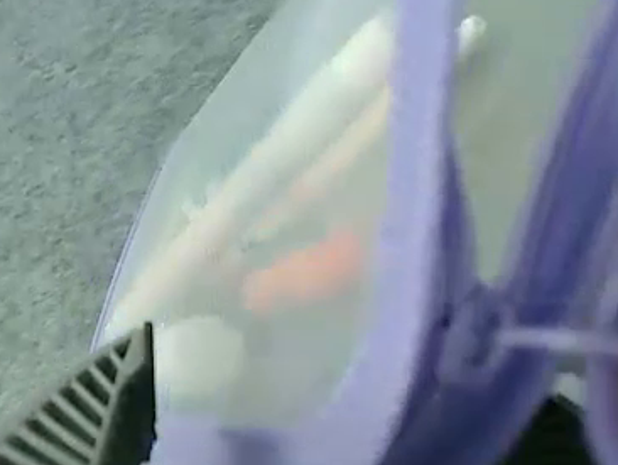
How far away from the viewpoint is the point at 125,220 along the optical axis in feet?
1.01

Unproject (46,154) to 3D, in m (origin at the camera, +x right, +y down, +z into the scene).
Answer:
(-0.122, -0.036, 0.344)

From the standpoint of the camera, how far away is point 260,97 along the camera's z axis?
1.026 ft

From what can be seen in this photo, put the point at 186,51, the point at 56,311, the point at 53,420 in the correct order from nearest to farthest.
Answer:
the point at 53,420 → the point at 56,311 → the point at 186,51

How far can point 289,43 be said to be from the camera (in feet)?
1.05

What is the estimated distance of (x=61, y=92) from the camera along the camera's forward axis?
36.2 centimetres

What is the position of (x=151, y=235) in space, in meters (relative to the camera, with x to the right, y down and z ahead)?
(-0.063, 0.001, 0.299)

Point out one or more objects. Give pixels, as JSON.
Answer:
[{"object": "pouch", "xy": [352, 205]}]

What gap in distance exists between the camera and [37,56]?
38.3 centimetres

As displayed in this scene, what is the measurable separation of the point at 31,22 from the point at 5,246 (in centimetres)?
14.2

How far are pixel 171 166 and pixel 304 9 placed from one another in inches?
3.49

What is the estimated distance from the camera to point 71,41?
1.240ft

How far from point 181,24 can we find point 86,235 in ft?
0.37

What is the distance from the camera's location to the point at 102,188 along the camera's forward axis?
1.054ft

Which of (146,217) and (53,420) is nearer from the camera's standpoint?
(53,420)

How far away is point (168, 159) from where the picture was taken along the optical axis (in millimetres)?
316

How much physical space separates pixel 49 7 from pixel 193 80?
12.5 cm
